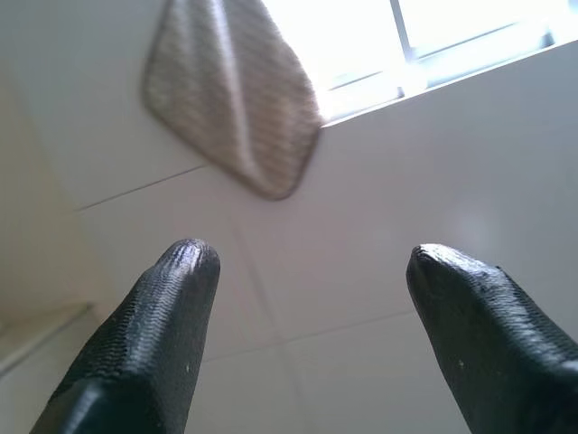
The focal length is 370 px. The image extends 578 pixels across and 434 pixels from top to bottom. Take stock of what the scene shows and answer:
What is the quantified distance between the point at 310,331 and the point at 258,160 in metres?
0.230

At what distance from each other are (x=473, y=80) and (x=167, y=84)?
321 mm

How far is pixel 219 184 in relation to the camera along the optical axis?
429 millimetres

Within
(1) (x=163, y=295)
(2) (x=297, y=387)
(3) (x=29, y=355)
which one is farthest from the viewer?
(2) (x=297, y=387)

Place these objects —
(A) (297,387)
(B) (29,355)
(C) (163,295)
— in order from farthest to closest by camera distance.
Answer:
(A) (297,387) → (B) (29,355) → (C) (163,295)

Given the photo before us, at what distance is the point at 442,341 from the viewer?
0.084 m

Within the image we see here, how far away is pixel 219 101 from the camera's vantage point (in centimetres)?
39.7

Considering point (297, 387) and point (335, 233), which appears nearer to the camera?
point (335, 233)

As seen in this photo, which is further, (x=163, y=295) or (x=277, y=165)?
(x=277, y=165)

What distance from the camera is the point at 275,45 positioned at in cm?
41.2

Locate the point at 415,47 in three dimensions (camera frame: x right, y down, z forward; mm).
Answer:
(154, -210, 454)

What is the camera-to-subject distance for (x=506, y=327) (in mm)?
62

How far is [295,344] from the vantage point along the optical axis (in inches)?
19.11

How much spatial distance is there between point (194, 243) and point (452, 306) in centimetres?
6.1

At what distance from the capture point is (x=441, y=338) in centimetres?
8.5

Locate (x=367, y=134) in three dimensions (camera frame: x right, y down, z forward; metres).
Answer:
(0.081, -0.088, 0.396)

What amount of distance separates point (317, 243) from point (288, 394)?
0.230 metres

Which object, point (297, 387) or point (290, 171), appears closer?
point (290, 171)

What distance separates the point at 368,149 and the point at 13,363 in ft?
1.408

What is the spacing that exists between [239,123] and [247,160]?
0.135 feet

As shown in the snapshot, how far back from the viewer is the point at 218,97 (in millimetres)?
396

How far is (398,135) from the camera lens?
39.4 centimetres

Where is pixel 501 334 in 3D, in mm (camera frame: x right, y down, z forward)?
(36, 20, 63)
